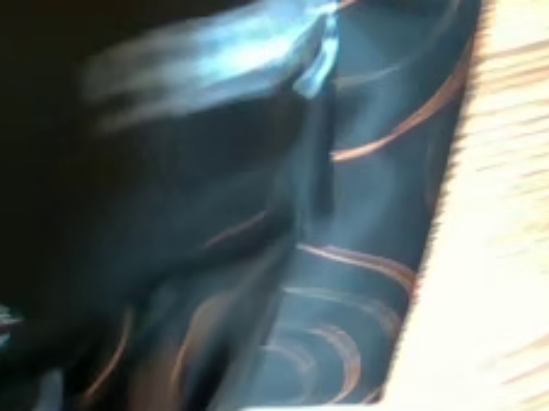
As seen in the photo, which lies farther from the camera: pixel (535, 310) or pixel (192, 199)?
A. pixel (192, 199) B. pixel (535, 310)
B.
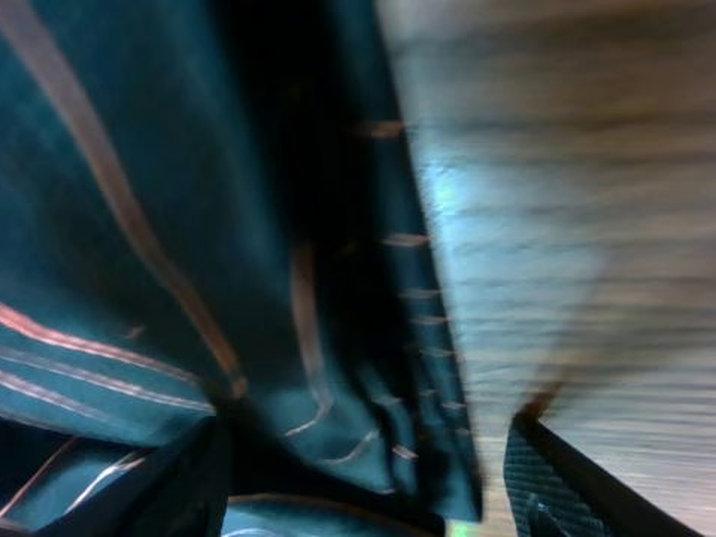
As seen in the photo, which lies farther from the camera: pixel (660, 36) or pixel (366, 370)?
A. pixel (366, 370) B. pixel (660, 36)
A.
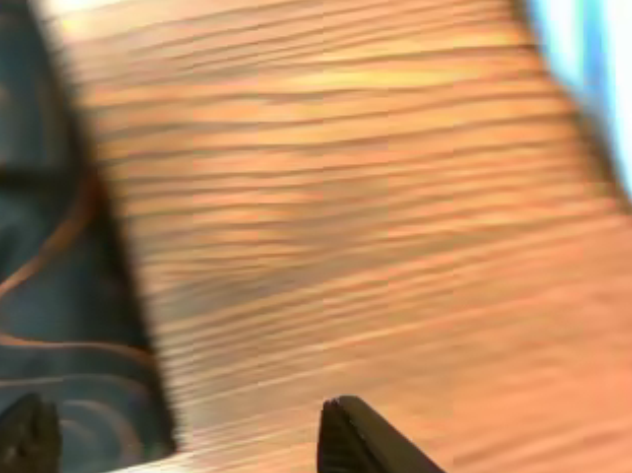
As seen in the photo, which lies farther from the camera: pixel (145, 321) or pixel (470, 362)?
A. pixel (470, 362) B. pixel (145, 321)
A.
